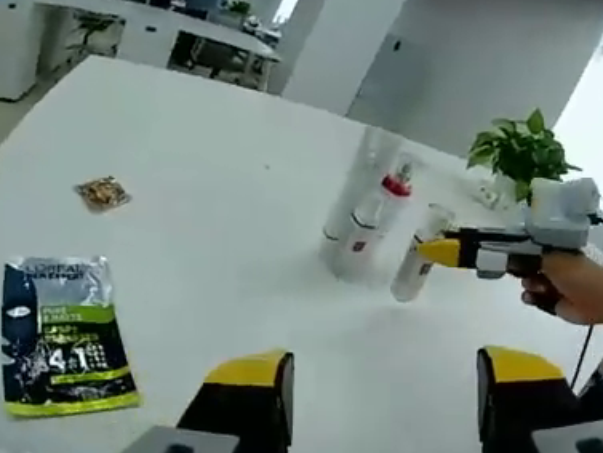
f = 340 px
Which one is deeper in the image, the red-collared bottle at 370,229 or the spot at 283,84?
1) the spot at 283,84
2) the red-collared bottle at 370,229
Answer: 1
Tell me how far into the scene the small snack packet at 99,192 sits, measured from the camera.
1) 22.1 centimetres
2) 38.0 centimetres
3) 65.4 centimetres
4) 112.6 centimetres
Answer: 2
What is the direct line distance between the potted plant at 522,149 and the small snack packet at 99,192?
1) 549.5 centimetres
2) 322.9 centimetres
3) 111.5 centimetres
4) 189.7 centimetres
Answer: 3
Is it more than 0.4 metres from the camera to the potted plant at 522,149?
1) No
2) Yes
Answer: 2
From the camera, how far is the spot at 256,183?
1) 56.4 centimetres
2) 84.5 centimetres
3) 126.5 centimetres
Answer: 1
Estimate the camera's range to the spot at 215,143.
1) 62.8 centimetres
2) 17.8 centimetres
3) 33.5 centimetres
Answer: 1
